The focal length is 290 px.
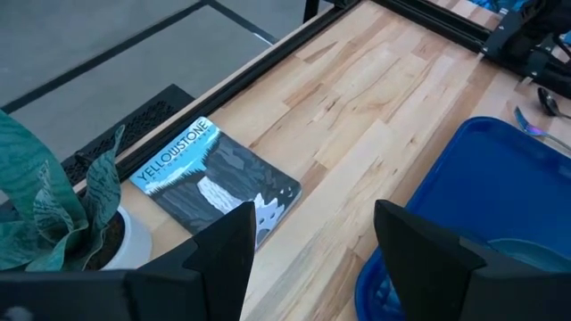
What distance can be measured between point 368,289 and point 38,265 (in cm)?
34.8

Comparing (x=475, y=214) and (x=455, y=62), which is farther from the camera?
(x=455, y=62)

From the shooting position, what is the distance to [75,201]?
0.273 meters

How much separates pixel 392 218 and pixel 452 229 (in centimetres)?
41.7

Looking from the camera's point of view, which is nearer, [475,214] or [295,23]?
[475,214]

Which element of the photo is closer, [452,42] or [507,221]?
[507,221]

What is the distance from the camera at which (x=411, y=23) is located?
2.266 feet

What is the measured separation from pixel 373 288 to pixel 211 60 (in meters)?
1.793

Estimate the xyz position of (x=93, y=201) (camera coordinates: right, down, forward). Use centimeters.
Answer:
(-19.2, 3.8, 28.2)

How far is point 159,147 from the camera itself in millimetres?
460

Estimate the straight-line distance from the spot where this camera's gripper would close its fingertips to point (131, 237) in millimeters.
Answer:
303

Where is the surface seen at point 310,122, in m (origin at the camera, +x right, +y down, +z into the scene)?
(0.040, -0.073, 0.518)

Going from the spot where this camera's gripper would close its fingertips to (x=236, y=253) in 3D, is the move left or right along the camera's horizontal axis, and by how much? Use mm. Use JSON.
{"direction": "left", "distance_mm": 24}

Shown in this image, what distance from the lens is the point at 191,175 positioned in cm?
44.3

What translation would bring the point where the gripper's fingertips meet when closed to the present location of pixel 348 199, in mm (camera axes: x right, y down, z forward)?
(83, 37, 339)

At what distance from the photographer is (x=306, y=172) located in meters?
0.467

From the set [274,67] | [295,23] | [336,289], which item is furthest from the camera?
[295,23]

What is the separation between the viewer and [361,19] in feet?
2.245

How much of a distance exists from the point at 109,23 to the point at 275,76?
201.0cm

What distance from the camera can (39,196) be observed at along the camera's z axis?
0.243m

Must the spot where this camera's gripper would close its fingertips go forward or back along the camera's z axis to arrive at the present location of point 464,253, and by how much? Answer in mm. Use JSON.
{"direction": "back", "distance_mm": 45}

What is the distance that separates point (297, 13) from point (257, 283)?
221.1 cm

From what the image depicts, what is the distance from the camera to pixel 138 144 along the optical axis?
0.458m

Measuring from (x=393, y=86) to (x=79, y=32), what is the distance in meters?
2.193

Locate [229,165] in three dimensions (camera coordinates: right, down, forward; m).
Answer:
(-0.093, 0.003, 0.457)

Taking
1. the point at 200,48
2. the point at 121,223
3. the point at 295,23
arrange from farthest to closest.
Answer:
the point at 295,23, the point at 200,48, the point at 121,223

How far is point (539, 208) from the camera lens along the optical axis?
0.465 m
